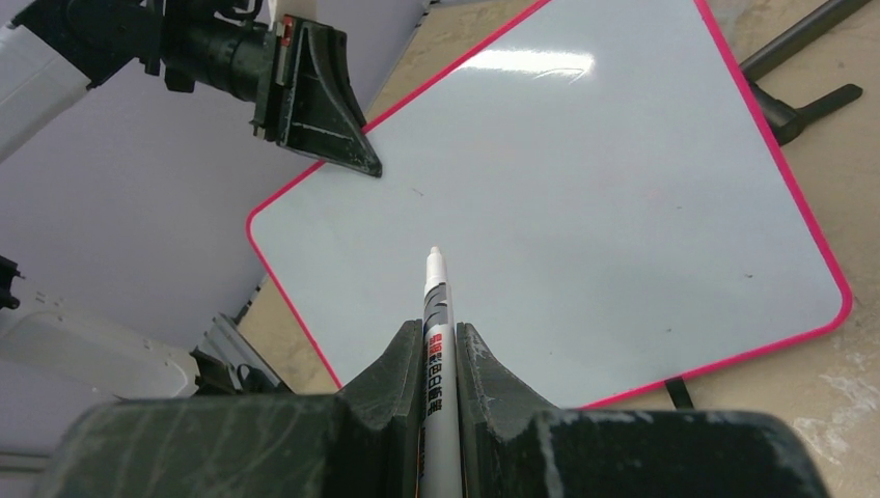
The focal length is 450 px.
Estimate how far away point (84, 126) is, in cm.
62.1
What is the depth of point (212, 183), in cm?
75.7
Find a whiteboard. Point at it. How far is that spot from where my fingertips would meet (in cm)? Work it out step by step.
Where the fingertips would meet: pixel (442, 335), depth ≈ 14.8 cm
Whiteboard: pixel (587, 173), depth ≈ 32.0 cm
Forward = object depth − fingertip depth = 32.0 − 14.8 = 17.2 cm
Right of the fingertips ≈ 10.1 cm
Down from the fingertips ≈ -8.4 cm
Total distance = √(forward² + right² + down²) = √(17.2² + 10.1² + (-8.4)²) = 21.6 cm
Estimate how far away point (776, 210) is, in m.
0.288
